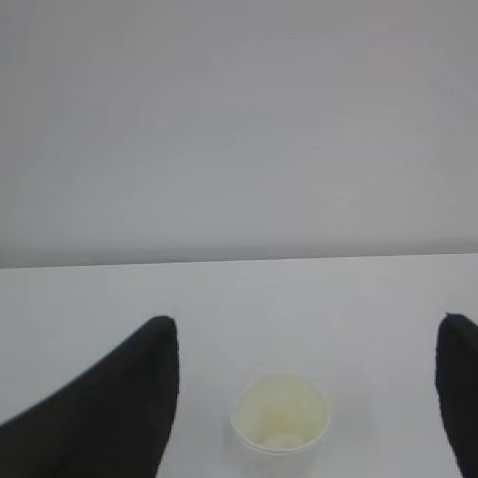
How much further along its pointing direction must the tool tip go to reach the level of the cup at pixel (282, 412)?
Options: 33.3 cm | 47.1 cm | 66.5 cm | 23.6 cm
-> 23.6 cm
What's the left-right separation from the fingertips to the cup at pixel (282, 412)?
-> Left by 1.8 cm
